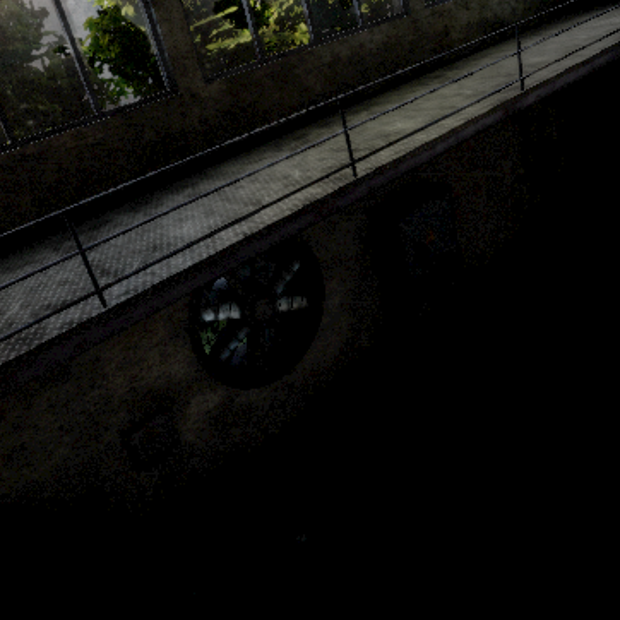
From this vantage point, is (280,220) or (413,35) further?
(413,35)

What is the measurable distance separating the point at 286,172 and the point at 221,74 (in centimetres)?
193

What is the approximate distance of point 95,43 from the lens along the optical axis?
41.3 feet

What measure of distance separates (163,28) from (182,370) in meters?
3.98

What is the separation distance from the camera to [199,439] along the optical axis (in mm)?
7170

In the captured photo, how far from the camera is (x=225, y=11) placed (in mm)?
11435

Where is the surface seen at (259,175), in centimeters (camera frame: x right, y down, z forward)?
(-53, -136, 539)

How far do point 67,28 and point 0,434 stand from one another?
417cm

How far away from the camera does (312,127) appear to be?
22.8 ft

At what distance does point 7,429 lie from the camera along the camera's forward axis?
5499mm

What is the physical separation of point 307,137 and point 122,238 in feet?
9.33

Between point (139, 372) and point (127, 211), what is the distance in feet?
6.51

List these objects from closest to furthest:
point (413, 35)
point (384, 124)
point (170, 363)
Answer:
point (384, 124), point (170, 363), point (413, 35)

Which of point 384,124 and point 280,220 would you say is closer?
point 280,220

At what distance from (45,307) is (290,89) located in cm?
456

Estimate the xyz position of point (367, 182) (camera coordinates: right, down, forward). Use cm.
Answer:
(47, -111, 473)

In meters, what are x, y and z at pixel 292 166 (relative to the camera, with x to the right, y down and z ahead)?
(-0.20, -1.44, 5.37)

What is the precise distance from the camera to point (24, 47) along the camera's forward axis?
54.0 feet

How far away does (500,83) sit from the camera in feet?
21.2

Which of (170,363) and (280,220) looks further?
(170,363)

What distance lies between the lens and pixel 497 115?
5.76 m

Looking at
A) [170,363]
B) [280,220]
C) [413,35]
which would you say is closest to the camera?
[280,220]

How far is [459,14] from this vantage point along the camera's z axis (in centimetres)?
864
